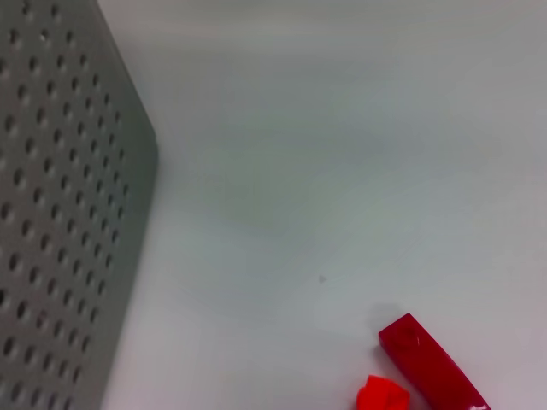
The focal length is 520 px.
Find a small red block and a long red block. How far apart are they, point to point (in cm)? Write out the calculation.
Small red block: pixel (384, 395), depth: about 18.7 cm
Long red block: pixel (432, 363), depth: about 19.1 cm
Offset across the image: about 2.1 cm
Depth offset = 19.1 - 18.7 = 0.4 cm
Straight-line distance = sqrt(offset across the image^2 + depth offset^2) = sqrt(2.1^2 + 0.4^2) = 2.1 cm
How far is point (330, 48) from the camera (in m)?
0.281
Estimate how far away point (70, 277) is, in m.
0.168
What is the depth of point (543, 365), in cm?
19.8
